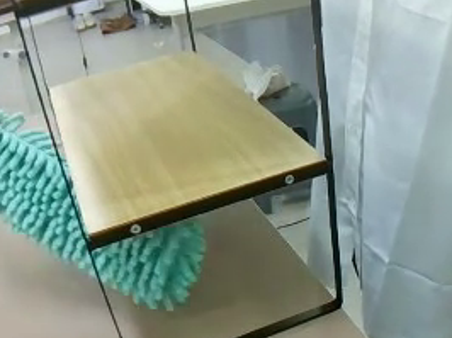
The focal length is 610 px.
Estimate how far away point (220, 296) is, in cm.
61.9
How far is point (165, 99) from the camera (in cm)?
64.6
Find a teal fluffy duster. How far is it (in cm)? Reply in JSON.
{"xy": [11, 169], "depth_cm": 56.2}
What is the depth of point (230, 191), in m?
0.470
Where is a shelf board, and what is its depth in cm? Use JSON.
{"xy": [169, 143], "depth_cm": 55.1}
